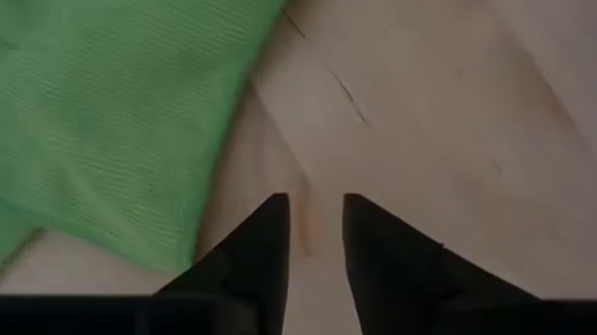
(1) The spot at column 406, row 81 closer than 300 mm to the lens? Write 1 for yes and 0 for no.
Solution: 1
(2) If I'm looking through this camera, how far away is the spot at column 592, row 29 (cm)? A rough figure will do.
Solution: 15 cm
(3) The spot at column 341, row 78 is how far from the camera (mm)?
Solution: 159 mm
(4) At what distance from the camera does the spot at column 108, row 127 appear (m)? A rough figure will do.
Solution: 0.16 m
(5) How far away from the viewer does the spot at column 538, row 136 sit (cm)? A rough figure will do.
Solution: 15 cm
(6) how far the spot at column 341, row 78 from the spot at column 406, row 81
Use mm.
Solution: 24 mm
